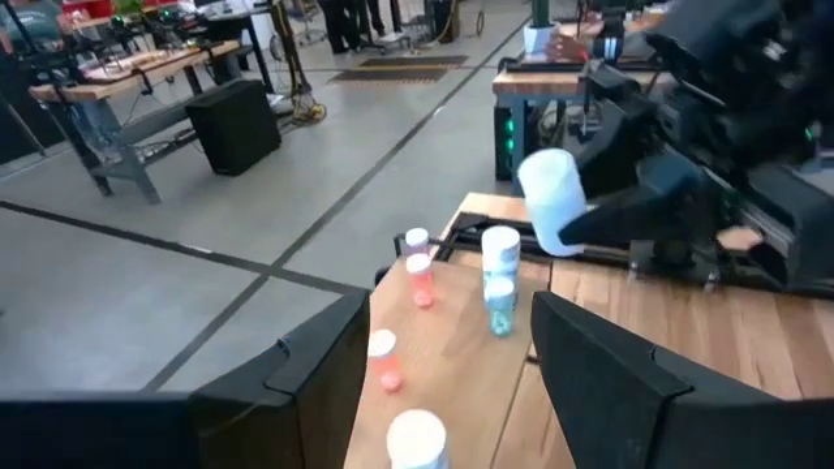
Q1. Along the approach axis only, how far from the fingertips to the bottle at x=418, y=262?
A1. 0.327m.

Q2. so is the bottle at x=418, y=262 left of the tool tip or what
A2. Yes.

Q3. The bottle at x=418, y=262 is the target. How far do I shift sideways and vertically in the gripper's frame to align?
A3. 0.012m to the left / 0.127m down.

